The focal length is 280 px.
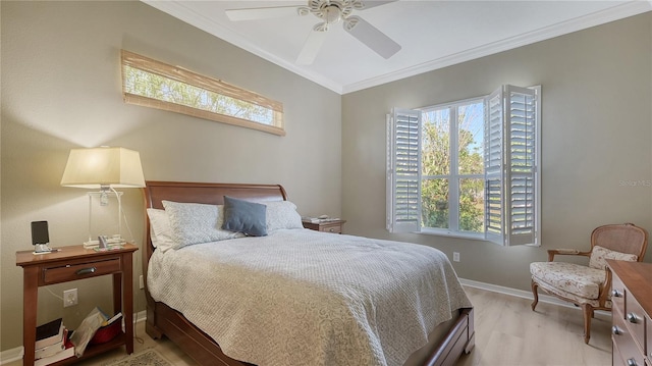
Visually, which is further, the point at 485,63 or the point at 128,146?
the point at 485,63

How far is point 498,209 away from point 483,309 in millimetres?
1081

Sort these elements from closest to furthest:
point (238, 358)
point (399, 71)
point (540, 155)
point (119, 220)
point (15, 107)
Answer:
point (238, 358) → point (15, 107) → point (119, 220) → point (540, 155) → point (399, 71)

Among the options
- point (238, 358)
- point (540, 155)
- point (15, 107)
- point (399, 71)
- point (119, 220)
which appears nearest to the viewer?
point (238, 358)

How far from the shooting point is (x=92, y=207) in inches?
87.8

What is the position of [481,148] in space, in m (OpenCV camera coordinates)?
(1.99, -0.44, 3.56)

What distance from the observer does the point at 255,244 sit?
221 cm

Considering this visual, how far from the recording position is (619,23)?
2.65 m

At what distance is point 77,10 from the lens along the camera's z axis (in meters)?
2.16

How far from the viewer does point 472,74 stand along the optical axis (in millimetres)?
3516

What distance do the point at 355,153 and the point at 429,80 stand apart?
154cm

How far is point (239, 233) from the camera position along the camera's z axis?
2539mm

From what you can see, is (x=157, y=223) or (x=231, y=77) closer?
(x=157, y=223)

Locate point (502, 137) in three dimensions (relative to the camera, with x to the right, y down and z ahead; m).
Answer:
(1.92, -0.50, 3.03)

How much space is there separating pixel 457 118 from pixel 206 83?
314cm

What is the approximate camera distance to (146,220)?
2314 millimetres

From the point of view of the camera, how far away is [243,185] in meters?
3.23

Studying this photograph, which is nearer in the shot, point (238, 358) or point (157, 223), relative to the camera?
point (238, 358)

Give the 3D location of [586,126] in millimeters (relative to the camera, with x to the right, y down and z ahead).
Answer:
(2618, -564, 2803)

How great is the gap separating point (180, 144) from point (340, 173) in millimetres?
2652

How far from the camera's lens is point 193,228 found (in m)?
2.25

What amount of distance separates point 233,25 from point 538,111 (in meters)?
3.44

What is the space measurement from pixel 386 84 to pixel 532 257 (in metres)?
2.95
